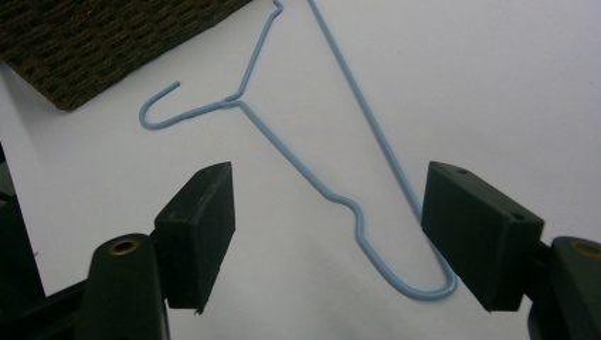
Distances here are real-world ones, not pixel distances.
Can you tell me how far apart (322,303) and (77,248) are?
0.613 ft

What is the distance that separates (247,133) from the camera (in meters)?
0.257

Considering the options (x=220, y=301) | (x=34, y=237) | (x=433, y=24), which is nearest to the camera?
(x=220, y=301)

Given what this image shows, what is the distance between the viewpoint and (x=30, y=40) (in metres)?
0.271

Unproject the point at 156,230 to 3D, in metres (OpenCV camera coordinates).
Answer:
(-0.032, 0.013, 0.068)

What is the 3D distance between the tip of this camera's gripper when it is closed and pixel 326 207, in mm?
95

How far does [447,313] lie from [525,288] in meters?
0.102

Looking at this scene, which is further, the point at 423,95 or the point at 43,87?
the point at 43,87

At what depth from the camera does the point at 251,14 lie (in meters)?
0.360

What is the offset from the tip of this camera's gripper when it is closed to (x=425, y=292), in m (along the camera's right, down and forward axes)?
(0.058, 0.059, 0.051)

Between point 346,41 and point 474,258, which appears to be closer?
point 474,258

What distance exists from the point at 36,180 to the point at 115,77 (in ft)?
0.422

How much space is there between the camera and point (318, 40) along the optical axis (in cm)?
30.8

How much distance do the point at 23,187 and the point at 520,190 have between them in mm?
392

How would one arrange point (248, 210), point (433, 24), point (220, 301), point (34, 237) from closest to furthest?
1. point (220, 301)
2. point (248, 210)
3. point (34, 237)
4. point (433, 24)

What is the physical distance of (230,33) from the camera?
34.6cm

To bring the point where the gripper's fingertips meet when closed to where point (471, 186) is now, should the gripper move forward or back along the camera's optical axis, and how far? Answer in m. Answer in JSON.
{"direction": "back", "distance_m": 0.030}

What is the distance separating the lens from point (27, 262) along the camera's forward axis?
0.291 meters

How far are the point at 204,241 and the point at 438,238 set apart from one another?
6.8cm

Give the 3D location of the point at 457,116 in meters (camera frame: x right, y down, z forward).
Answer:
(0.115, -0.039, 0.224)

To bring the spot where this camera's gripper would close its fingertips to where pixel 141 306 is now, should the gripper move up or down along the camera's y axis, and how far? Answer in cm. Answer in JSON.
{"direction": "down", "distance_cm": 1.6}

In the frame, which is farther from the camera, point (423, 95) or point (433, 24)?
point (433, 24)

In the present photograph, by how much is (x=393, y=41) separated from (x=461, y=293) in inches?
8.72

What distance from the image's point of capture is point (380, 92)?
252mm

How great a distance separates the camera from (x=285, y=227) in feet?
0.667

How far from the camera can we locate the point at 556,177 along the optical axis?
185 millimetres

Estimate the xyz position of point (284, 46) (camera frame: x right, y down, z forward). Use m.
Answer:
(-0.016, -0.126, 0.313)
